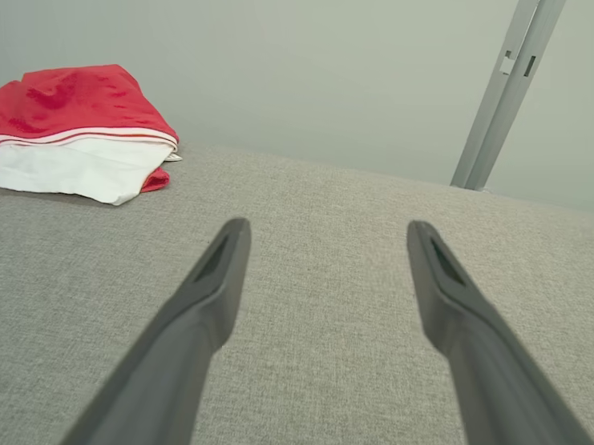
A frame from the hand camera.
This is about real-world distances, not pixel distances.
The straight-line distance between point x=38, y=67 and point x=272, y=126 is 449 mm.
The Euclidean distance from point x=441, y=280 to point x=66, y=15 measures 825 mm.
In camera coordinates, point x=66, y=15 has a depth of 675 mm.
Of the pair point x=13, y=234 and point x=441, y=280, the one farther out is point x=13, y=234.
